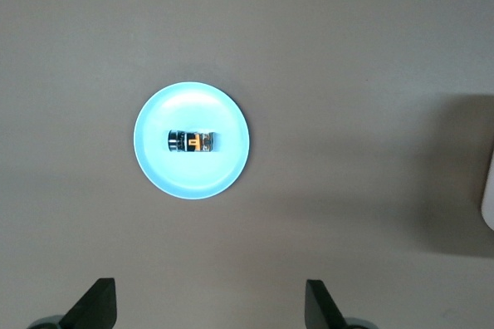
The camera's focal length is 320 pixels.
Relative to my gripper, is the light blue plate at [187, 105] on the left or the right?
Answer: left
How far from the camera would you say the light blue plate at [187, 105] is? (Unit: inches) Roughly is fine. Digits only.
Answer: 20
